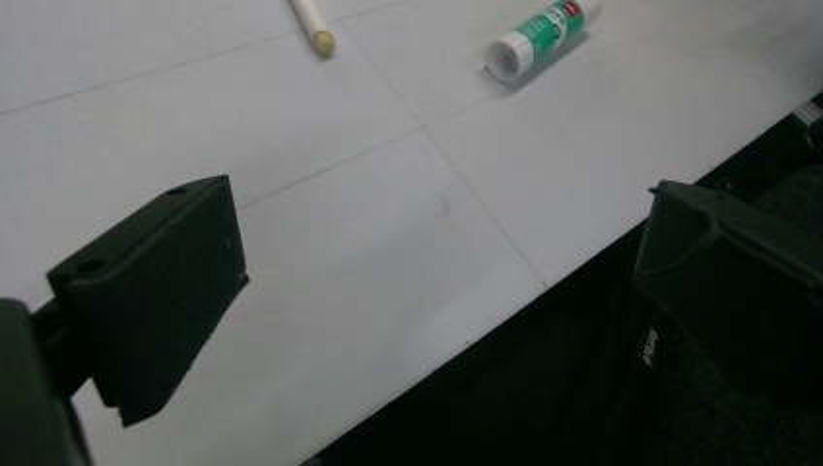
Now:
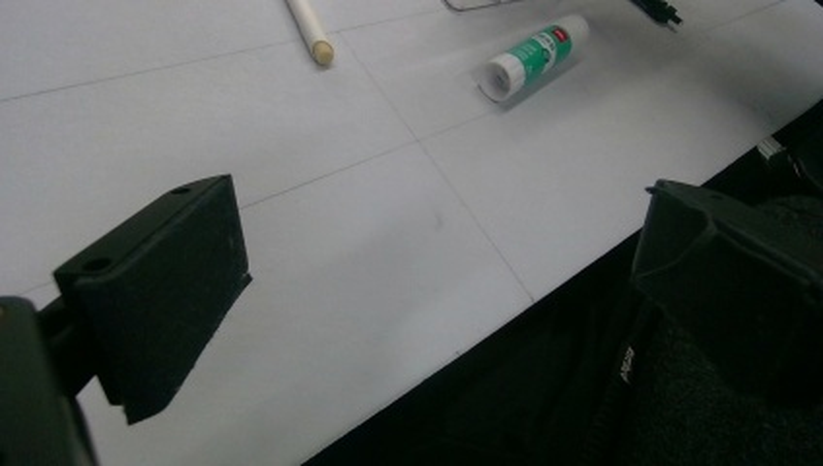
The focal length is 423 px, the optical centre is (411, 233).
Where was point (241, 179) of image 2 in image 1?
[244, 176]
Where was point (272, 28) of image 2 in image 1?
[273, 21]
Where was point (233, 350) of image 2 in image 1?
[243, 346]
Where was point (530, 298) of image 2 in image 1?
[543, 284]
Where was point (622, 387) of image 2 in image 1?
[644, 371]
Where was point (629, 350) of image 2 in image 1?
[652, 333]
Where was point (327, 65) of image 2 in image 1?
[328, 55]
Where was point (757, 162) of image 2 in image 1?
[794, 130]
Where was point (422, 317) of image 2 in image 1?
[430, 308]
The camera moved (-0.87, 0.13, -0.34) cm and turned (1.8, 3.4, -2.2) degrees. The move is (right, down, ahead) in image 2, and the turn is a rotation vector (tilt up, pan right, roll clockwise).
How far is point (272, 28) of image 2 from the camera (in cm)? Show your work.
Same point in image 1: (273, 21)
Lens distortion: small
Without the rotation = (273, 21) rotated by (-1.8, -3.4, 2.2) degrees = (255, 28)
Disparity in x = 255 - 272 = -17 px
Pixels from centre = 255 - 411 = -156 px
Depth = (focal length × move right - pixels from centre × move ahead) / disparity = (423 × (-0.87) - (-156) × (-0.34)) / (-17) = (-368.01 - 53.04) / (-17) = -421.05 / (-17) = 24.8 cm
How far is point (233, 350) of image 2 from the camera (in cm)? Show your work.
Same point in image 1: (243, 346)
Lens distortion: small
Without the rotation = (243, 346) rotated by (-1.8, -3.4, 2.2) degrees = (207, 356)
Disparity in x = 207 - 233 = -26 px
Pixels from centre = 207 - 411 = -204 px
Depth = (focal length × move right - pixels from centre × move ahead) / disparity = (423 × (-0.87) - (-204) × (-0.34)) / (-26) = (-368.01 - 69.36) / (-26) = -437.37 / (-26) = 16.8 cm
